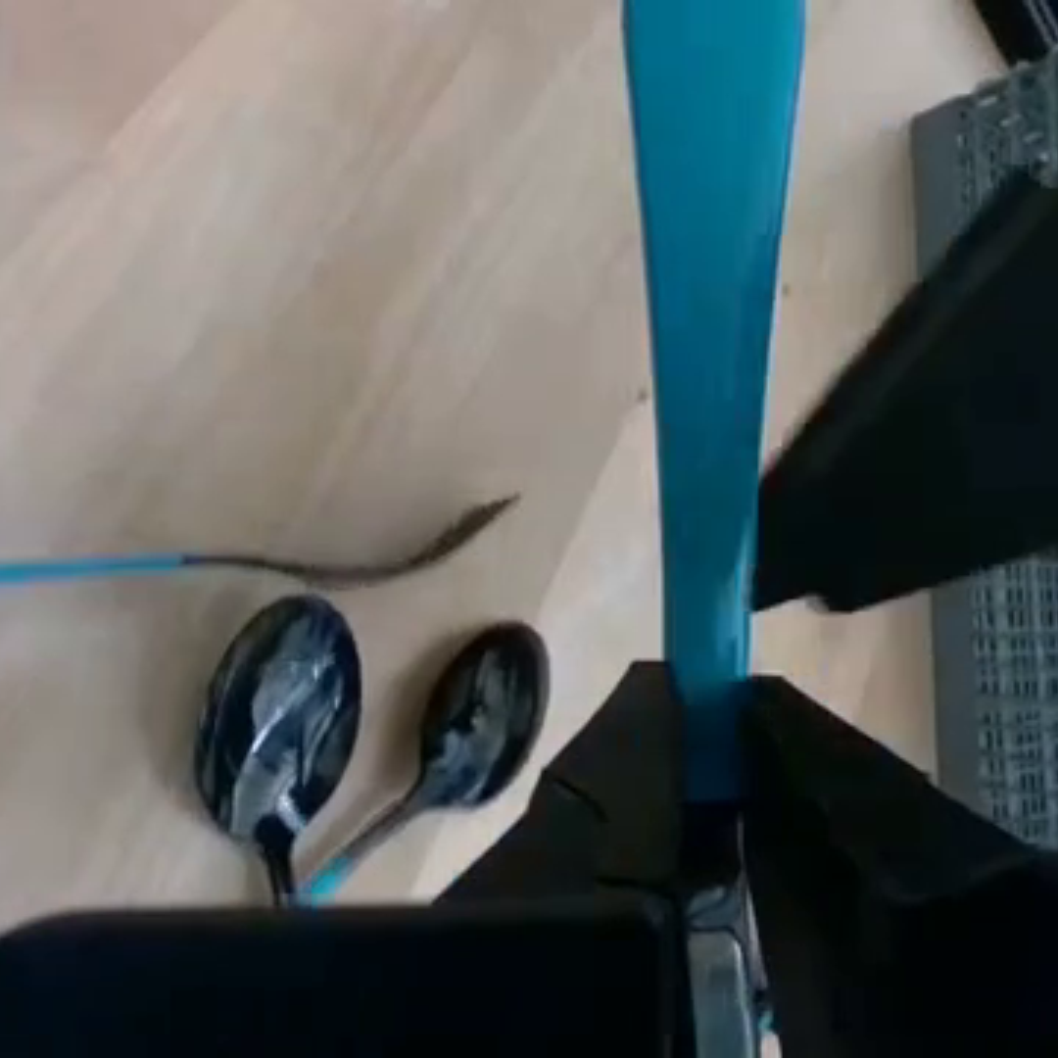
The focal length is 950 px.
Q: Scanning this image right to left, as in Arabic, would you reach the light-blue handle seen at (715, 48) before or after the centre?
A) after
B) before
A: B) before
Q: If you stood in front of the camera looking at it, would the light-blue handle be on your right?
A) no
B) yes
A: A) no
